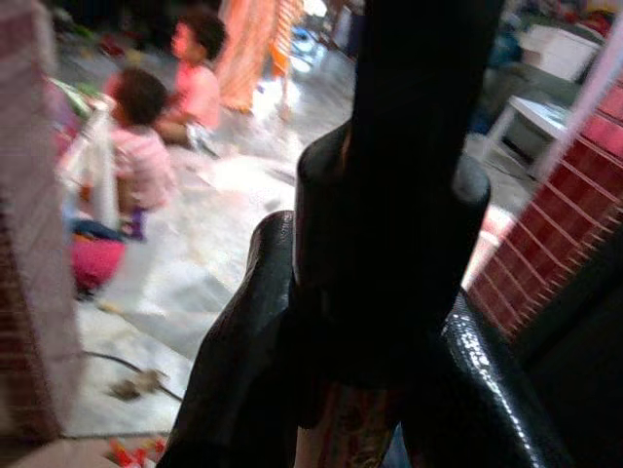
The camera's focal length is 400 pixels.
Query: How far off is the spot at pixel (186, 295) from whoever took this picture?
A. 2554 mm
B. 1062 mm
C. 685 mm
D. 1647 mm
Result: B
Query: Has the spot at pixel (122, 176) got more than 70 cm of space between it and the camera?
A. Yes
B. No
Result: A
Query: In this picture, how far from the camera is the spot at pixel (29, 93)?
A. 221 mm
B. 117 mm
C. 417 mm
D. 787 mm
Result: C
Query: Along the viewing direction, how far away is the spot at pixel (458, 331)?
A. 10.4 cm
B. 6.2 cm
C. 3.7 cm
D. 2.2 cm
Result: B
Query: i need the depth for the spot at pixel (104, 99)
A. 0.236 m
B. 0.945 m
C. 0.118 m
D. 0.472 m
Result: B
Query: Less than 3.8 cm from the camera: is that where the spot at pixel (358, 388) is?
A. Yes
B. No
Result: B
